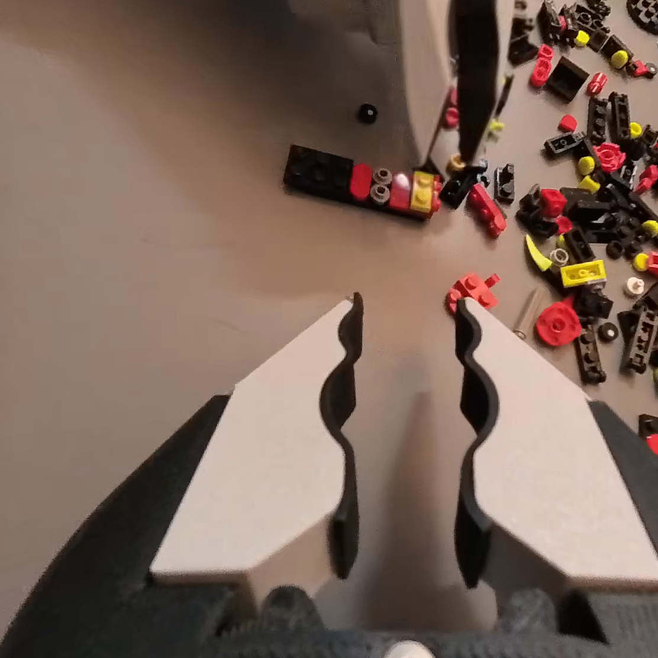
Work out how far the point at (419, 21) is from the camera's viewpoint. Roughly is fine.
14 cm.
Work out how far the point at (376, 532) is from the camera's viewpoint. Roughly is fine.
15 cm.
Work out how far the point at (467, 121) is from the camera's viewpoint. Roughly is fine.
17 cm.
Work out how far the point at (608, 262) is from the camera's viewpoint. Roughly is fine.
19 cm.
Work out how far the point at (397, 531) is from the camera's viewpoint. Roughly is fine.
15 cm.
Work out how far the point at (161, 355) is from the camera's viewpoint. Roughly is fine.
16 cm.
